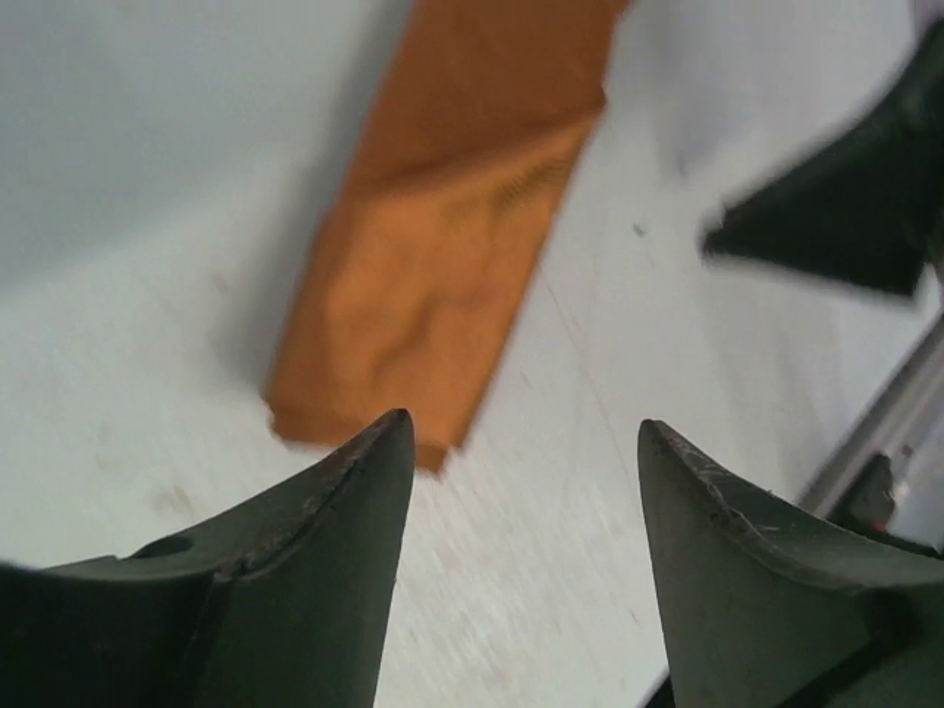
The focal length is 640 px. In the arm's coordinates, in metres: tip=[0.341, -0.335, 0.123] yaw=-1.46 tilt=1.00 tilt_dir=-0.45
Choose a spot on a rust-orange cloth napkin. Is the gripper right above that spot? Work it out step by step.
Rust-orange cloth napkin: at (488, 106)
Going straight down, the gripper lands at: (377, 395)
Offset right in the image: about 0.054 m
Offset up in the image: about 0.104 m
Image right, in the arm's axes = (cos(yaw), sin(yaw)) = (cos(-1.46), sin(-1.46)) = (0.111, -0.994)
Image up, in the arm's axes = (-sin(yaw), cos(yaw)) = (0.994, 0.111)
Move = offset right * image right + offset up * image up = 0.054 * (0.111, -0.994) + 0.104 * (0.994, 0.111) = (0.109, -0.042) m
New position = tip + move = (0.341, -0.335) + (0.109, -0.042) = (0.450, -0.377) m
Distance to move = sqrt(0.109^2 + (-0.042)^2) = 0.117 m
Lined up (within 0.02 m)? 0.117 >= 0.02, so no
